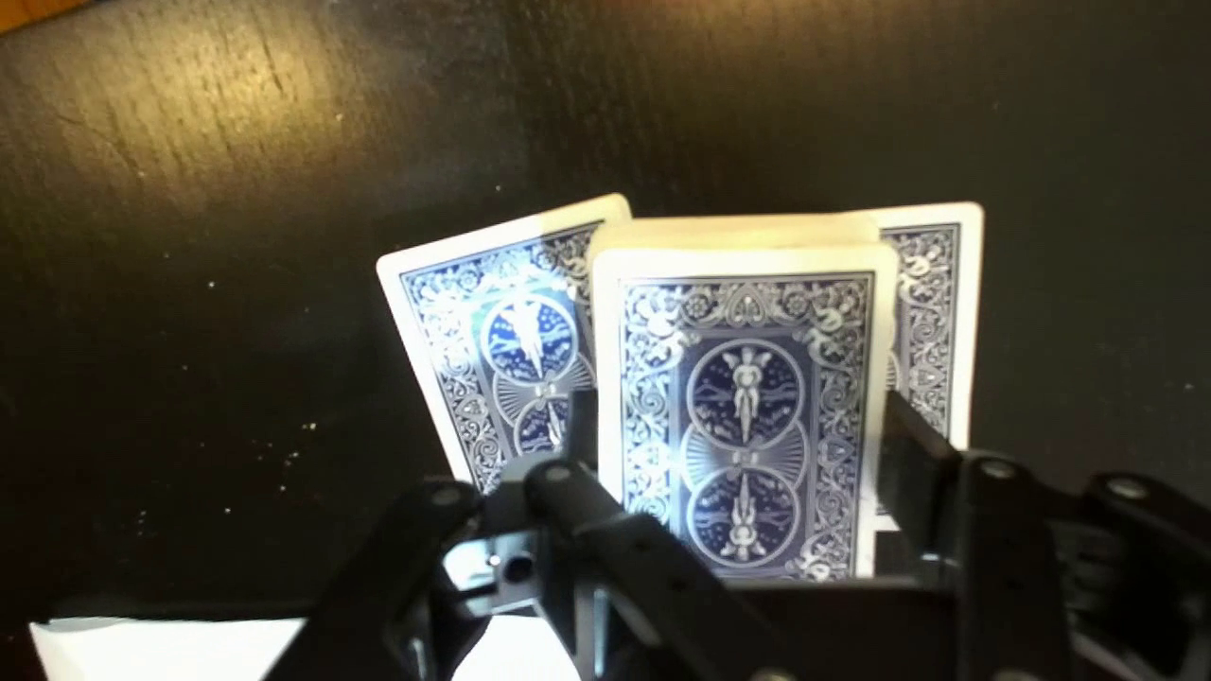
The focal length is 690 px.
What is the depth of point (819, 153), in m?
0.167
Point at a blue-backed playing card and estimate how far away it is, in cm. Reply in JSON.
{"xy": [742, 334], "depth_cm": 14.7}
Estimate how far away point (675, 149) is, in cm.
16.7
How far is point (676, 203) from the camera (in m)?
0.171
